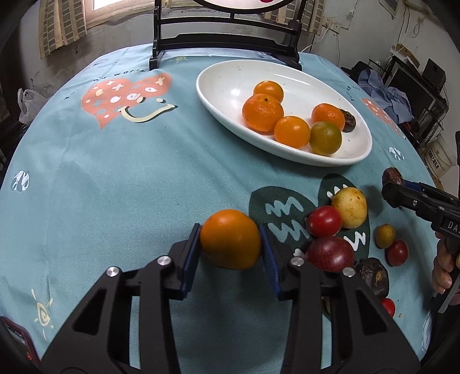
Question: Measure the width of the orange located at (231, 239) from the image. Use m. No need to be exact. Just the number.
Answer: 0.04

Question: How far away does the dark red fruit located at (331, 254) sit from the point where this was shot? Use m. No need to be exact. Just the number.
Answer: 0.10

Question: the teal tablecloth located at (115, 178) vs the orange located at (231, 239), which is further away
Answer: teal tablecloth

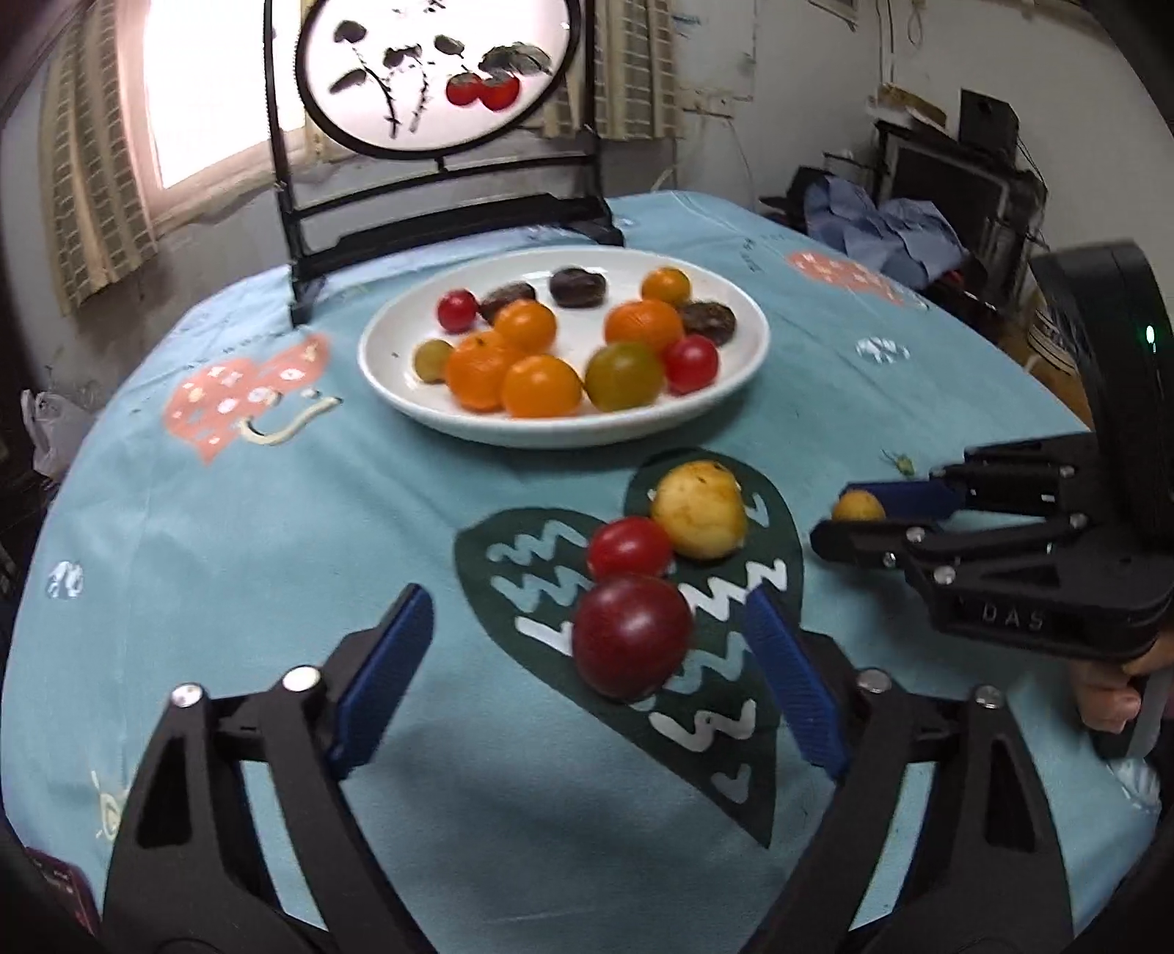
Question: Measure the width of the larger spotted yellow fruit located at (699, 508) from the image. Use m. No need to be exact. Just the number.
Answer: 0.03

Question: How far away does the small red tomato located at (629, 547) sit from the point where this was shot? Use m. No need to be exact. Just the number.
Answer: 0.16

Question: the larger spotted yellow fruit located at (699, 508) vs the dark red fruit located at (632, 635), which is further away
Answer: larger spotted yellow fruit

